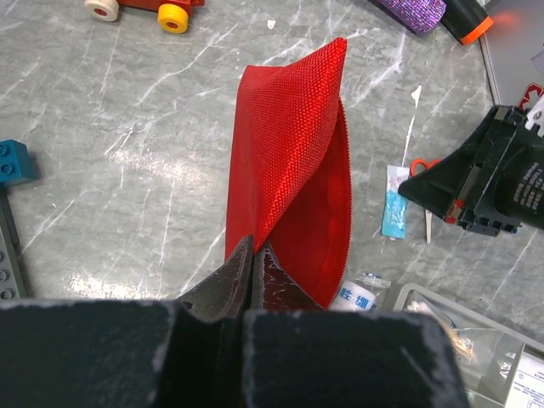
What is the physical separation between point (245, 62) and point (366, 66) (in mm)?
133

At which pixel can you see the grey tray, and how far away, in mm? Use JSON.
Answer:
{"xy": [416, 293], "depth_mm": 318}

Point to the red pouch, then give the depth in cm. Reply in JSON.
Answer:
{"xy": [286, 153], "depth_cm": 12.2}

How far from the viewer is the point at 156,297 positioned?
30.8 centimetres

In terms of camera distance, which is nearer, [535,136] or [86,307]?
[86,307]

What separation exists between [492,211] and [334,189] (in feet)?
0.556

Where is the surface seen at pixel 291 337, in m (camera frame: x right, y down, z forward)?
(0.002, 0.013, 0.032)

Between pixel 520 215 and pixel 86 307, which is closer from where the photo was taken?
pixel 86 307

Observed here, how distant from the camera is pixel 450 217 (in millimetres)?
268

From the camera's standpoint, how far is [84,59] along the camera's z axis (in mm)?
310

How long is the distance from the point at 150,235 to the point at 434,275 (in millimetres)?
299

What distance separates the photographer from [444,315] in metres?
0.329

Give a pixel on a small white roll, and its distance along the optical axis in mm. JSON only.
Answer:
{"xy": [353, 297], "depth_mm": 311}

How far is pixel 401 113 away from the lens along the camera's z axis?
0.365 m

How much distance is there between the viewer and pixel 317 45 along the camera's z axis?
13.87 inches

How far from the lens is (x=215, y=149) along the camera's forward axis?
12.85 inches

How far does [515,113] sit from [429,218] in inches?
5.86

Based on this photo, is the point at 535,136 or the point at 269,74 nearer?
the point at 269,74

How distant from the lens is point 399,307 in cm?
31.3

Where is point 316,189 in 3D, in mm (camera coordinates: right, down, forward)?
(23, -9, 171)
